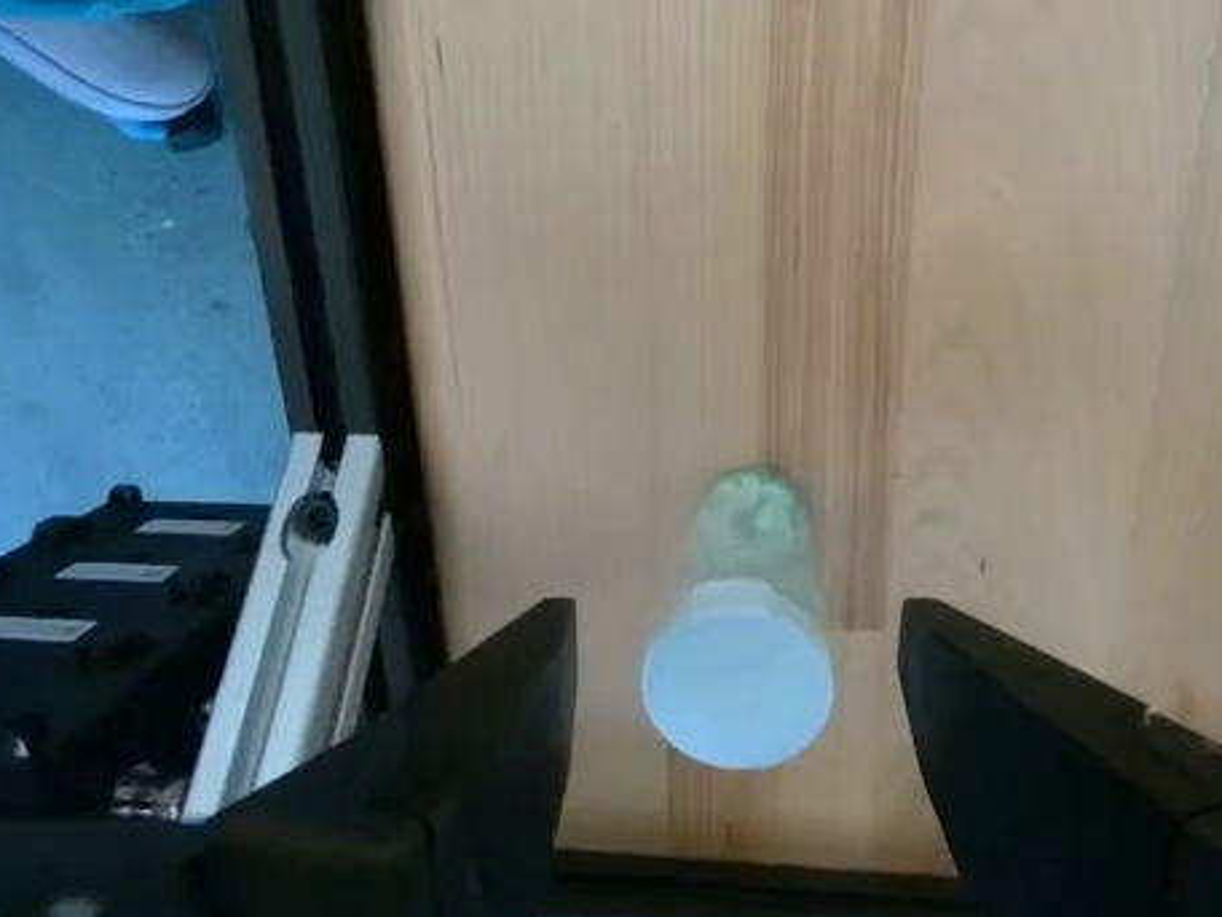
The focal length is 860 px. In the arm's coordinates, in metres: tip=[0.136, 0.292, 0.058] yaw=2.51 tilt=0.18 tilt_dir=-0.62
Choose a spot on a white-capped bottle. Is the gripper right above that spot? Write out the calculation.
White-capped bottle: pixel (740, 658)
Where the gripper would land: (764, 618)
Offset right in the picture ≈ -0.004 m
Offset up in the picture ≈ -0.005 m
Picture right, in the arm's axes = (cos(yaw), sin(yaw)) = (cos(2.51), sin(2.51)) = (-0.807, 0.590)
Picture up, in the arm's axes = (-sin(yaw), cos(yaw)) = (-0.590, -0.807)
Move = offset right · picture right + offset up · picture up = -0.004 · (-0.807, 0.590) + (-0.005) · (-0.590, -0.807) = (0.006, 0.002) m
Goal = tip + move = (0.136, 0.292) + (0.006, 0.002) = (0.142, 0.294) m
Distance to move = √(0.006² + 0.002²) = 0.006 m
Lined up (within 0.02 m)? 0.006 < 0.02, so yes
